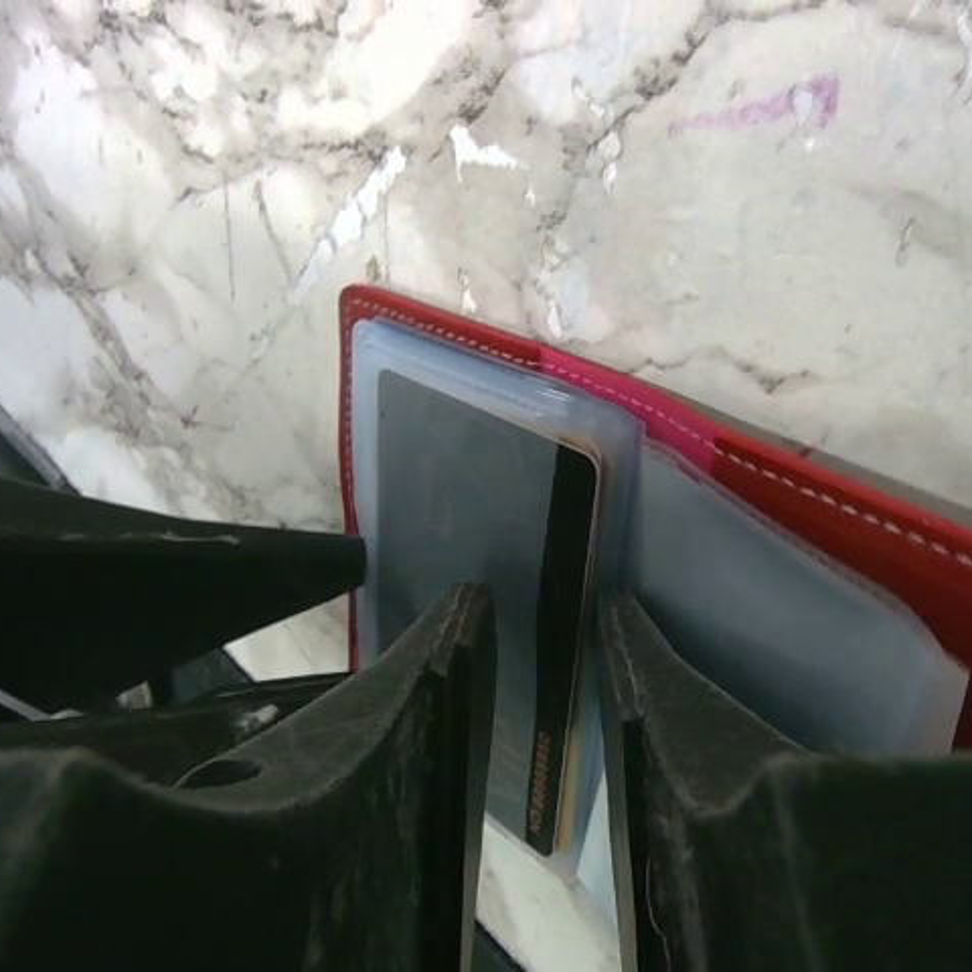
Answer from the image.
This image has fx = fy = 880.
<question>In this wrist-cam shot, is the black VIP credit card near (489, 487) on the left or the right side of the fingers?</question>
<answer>Pretty sure it's left.</answer>
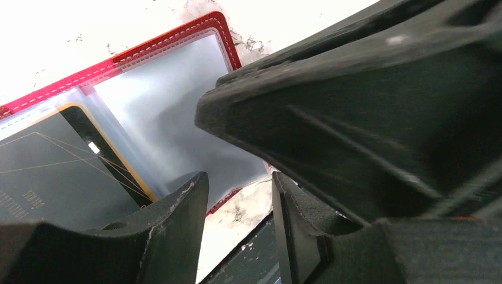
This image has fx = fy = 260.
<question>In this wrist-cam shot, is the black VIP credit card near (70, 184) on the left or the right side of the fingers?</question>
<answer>Pretty sure it's left.</answer>
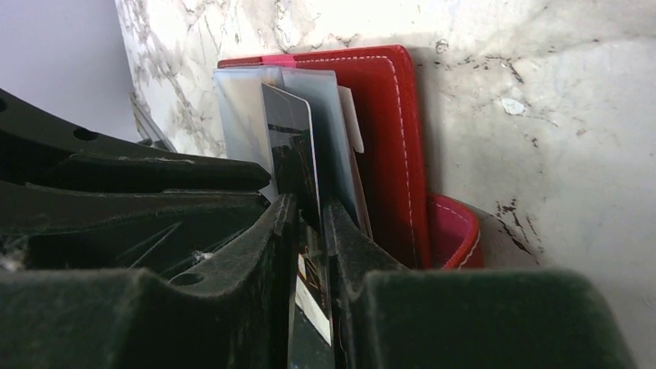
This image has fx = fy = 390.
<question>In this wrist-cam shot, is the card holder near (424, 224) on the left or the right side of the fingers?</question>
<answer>Pretty sure it's right.</answer>
